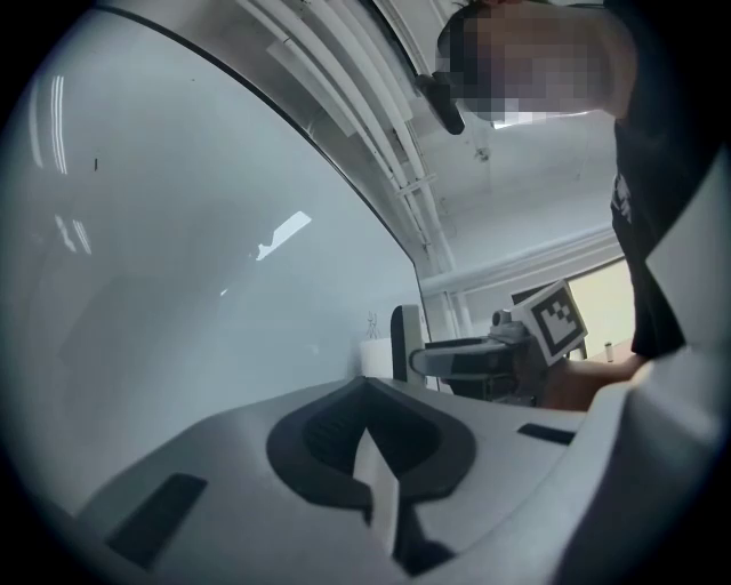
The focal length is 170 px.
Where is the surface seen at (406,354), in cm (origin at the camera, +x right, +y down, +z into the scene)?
(4.4, 6.9, 18.4)

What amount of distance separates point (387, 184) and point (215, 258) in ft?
7.782

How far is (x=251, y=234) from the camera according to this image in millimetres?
135

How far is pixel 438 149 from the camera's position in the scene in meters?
1.625

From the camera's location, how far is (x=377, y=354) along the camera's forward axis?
265 mm

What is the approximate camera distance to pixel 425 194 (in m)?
1.617

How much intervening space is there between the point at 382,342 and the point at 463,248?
2379 millimetres

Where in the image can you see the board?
(171,263)

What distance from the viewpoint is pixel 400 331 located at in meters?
0.191

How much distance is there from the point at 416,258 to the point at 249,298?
2568 millimetres

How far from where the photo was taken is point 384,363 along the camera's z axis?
0.275 meters

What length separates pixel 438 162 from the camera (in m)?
1.805

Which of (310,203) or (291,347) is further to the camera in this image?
(310,203)

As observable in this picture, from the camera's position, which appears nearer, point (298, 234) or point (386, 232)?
point (298, 234)

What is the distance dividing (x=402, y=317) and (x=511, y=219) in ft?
9.414

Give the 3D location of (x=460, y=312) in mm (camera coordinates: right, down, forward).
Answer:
(1185, 246, 2004)

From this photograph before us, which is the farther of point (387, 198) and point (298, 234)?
point (387, 198)

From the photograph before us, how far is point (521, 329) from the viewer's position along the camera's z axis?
0.459 ft
